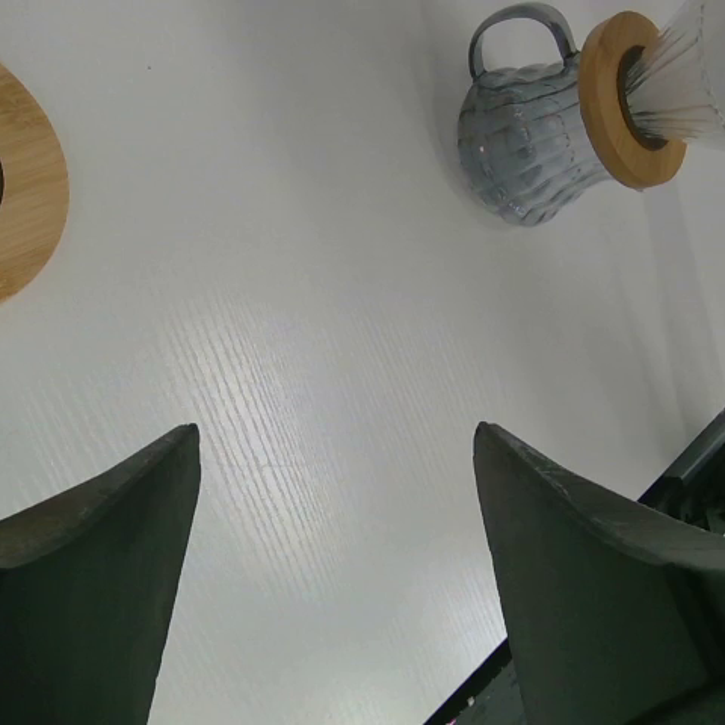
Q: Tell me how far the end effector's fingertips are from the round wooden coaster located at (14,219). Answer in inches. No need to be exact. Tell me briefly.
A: About 7 inches from the round wooden coaster located at (14,219).
